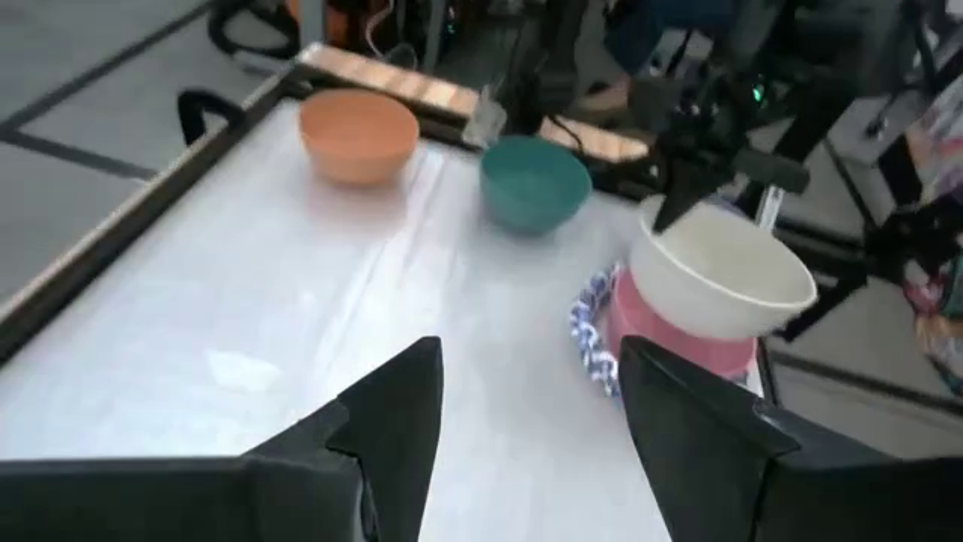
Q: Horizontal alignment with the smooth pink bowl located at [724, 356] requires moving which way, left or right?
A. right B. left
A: A
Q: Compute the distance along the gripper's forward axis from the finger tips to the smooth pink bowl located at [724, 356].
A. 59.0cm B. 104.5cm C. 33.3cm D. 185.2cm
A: C
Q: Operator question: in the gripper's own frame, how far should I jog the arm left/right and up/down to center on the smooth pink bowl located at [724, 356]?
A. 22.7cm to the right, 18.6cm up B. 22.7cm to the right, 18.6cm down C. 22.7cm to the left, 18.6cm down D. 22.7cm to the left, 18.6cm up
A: B
